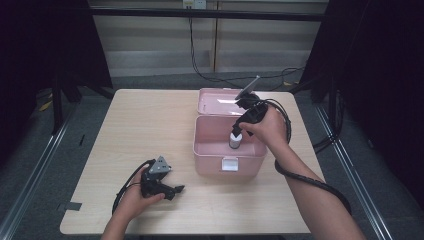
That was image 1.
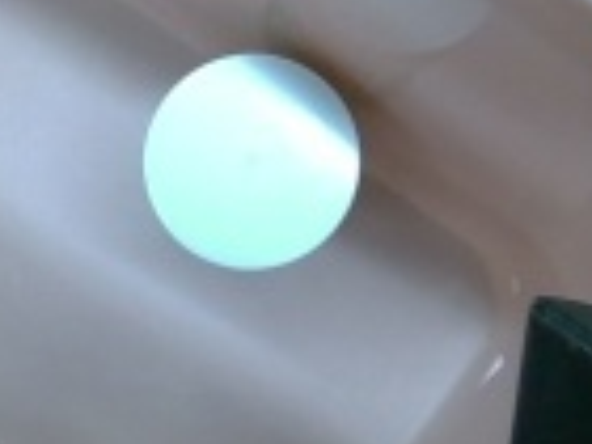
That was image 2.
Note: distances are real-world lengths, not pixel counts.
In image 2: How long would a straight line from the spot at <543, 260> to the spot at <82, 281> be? 10.7 centimeters
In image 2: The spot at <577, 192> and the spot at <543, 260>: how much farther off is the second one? 4.8 centimeters
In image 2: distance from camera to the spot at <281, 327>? 22.7 centimeters
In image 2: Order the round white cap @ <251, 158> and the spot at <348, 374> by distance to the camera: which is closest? the round white cap @ <251, 158>
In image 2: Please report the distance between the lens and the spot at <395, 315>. 23.0 centimeters
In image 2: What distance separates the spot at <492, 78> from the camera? 15.3 centimeters
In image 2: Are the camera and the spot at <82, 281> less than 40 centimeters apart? yep
